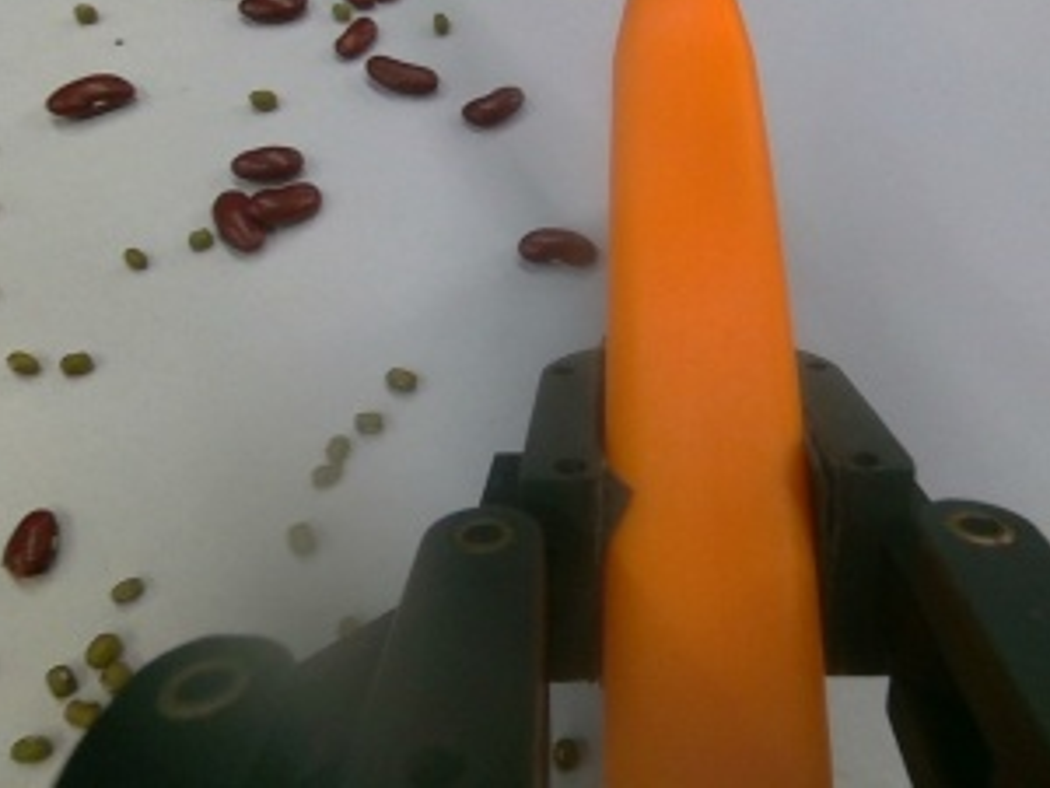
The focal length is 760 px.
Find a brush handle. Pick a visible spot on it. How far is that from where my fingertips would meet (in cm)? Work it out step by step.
Where the fingertips would meet: at (674, 410), depth ≈ 11.2 cm
Brush handle: at (701, 351), depth ≈ 8.1 cm
Ahead = object depth - fingertip depth = 8.1 - 11.2 = -3.1 cm
Right of the fingertips ≈ 0.0 cm
Down from the fingertips ≈ -0.8 cm
Distance = sqrt(ahead^2 + right^2 + down^2) = sqrt((-3.1)^2 + 0.0^2 + (-0.8)^2) = 3.2 cm
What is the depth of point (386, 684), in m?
0.05
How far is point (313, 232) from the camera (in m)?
0.16
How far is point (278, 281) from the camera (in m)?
0.16
